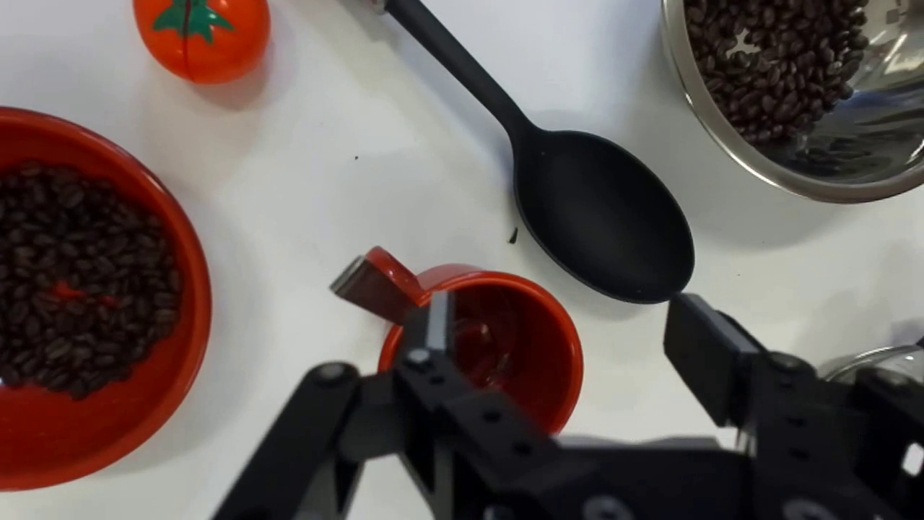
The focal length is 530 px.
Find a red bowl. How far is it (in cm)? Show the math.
Position in the image: (62, 432)
Endpoints: (105, 139), (105, 466)
Apparent size = 466 - 139 = 327 px
Real size ≈ 14.2 cm
Distance from the camera = focal length · real size / apparent size = 530 · 14.2 / 327 = 23.0 cm
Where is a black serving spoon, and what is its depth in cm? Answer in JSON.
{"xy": [603, 217], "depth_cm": 28.0}
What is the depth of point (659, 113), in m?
0.311
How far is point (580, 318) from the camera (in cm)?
31.9
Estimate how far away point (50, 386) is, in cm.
26.5
